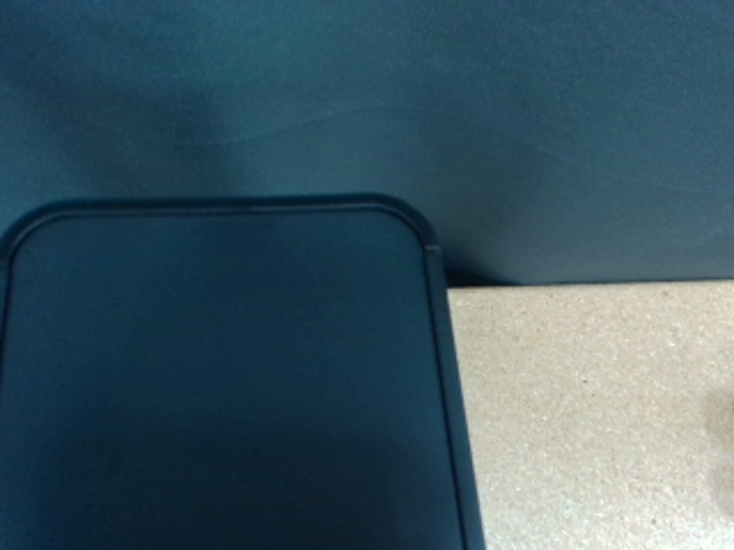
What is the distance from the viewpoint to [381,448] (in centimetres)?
17.3

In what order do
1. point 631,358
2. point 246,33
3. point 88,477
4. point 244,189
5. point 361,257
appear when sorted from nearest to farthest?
1. point 88,477
2. point 361,257
3. point 246,33
4. point 244,189
5. point 631,358

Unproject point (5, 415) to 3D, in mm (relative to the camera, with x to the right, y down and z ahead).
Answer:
(-87, 33, 165)

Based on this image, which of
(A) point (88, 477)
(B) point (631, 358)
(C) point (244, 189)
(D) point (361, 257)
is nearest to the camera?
(A) point (88, 477)

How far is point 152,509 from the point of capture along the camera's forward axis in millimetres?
161

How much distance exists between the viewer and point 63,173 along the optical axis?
36.4cm

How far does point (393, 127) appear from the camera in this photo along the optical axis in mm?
356

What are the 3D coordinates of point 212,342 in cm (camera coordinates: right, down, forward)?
(-4.2, 1.7, 17.8)

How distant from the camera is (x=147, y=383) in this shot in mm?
172

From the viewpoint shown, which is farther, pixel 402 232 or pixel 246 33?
pixel 246 33

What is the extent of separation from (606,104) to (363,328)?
0.182 metres

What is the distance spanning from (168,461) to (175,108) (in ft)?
0.630

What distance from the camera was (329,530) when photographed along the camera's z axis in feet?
0.536

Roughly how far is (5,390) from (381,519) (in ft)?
0.307

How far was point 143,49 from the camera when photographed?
10.79 inches

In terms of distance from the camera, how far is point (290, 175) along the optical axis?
1.272 ft

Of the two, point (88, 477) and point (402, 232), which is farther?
point (402, 232)

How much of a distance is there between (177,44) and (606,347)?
38.6cm

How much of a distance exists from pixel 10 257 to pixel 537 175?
0.908 ft

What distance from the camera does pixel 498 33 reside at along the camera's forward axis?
0.278 m

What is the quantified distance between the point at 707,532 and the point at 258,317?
42.9cm

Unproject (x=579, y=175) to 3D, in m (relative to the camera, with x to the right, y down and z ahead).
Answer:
(0.107, -0.053, 0.375)
